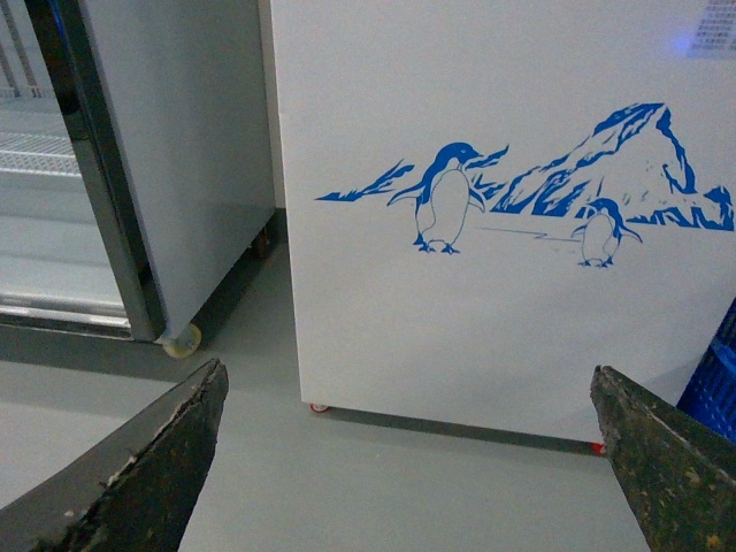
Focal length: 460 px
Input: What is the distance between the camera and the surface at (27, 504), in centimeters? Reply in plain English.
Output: Measured from the camera, the surface at (27, 504) is 6.0 cm away.
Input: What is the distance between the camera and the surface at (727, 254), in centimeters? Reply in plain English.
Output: Measured from the camera, the surface at (727, 254) is 46.6 cm away.
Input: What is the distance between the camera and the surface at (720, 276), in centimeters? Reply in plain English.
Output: Measured from the camera, the surface at (720, 276) is 47.9 cm away.
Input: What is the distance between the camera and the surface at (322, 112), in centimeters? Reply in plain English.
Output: Measured from the camera, the surface at (322, 112) is 46.3 cm away.
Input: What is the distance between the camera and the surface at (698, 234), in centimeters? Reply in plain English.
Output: Measured from the camera, the surface at (698, 234) is 46.2 cm away.
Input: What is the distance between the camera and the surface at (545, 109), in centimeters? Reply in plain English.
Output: Measured from the camera, the surface at (545, 109) is 43.1 cm away.
